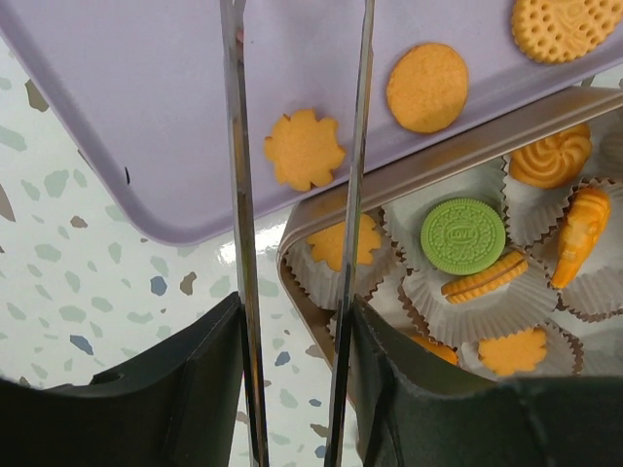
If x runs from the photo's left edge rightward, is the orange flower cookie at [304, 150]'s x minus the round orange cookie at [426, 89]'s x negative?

yes

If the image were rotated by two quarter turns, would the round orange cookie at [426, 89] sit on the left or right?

left

